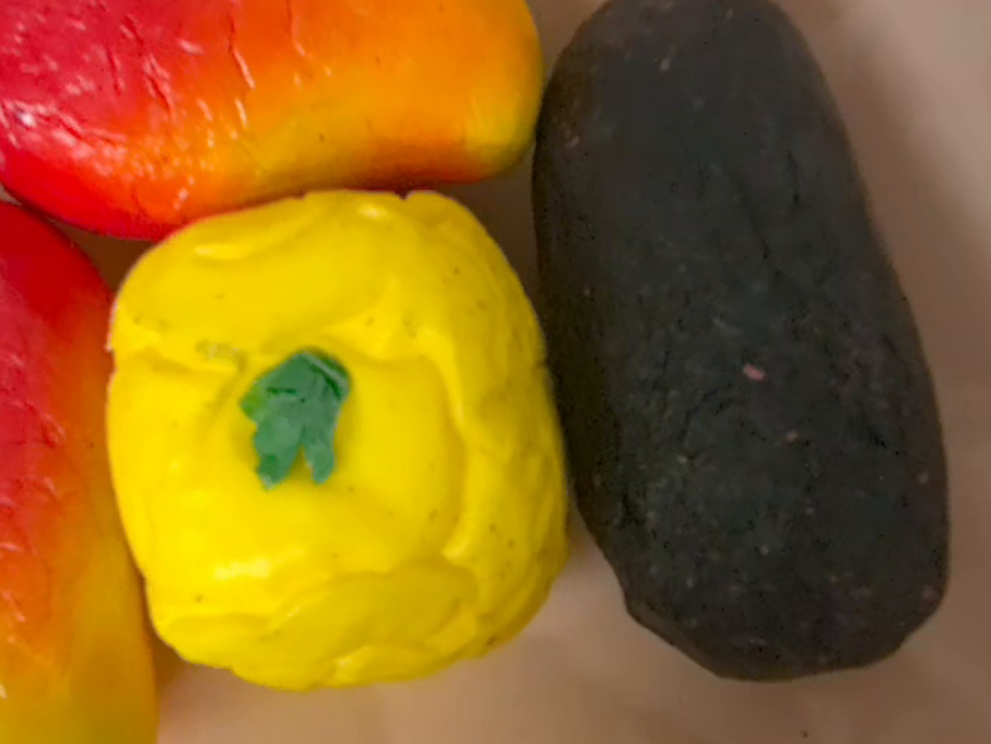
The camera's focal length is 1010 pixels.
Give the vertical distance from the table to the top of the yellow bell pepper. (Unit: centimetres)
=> It reaches 6 cm.
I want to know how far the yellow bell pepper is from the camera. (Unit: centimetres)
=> About 12 cm from the camera.
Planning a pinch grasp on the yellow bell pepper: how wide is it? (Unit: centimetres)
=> Just about 5 cm.
